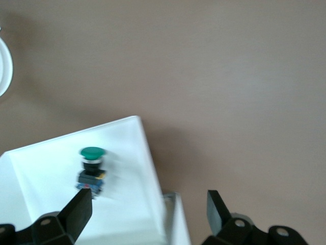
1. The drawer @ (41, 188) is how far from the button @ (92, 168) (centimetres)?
14.8
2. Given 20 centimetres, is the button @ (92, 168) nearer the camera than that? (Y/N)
N
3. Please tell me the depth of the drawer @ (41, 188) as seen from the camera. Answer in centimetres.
39.6
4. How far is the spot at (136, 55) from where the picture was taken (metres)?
0.383
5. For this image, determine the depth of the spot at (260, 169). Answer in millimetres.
384
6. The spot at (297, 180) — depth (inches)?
14.9
